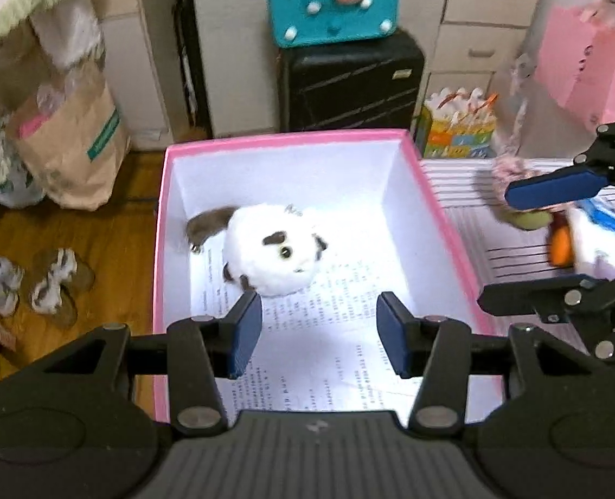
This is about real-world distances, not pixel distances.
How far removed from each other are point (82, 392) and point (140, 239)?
48.35 inches

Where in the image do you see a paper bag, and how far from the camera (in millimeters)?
[66,142], 874 millimeters

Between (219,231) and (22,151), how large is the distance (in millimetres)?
811

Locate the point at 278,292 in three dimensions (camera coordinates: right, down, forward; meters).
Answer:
(-0.023, 0.035, 0.327)

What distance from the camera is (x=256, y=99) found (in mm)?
1155

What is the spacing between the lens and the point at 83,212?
4.059 feet

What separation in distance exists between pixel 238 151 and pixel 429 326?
25.3 centimetres

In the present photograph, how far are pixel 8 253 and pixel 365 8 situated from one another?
1341mm

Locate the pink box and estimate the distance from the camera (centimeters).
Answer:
(288,137), 32.7 centimeters

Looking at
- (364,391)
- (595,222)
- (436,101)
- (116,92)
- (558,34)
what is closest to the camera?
(364,391)

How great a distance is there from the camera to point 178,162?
323 mm

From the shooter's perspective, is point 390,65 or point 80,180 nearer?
point 390,65

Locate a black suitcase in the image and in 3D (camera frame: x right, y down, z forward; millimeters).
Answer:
(353,83), at (109, -393, 900)

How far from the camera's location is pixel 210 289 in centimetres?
36.3

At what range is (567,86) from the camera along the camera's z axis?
0.86 m

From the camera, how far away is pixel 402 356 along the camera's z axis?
115mm

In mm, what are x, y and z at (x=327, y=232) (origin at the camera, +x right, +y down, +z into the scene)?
(20, -17, 402)

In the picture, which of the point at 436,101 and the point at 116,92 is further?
the point at 436,101

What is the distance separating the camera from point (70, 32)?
33.15 inches

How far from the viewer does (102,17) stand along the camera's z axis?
0.92m
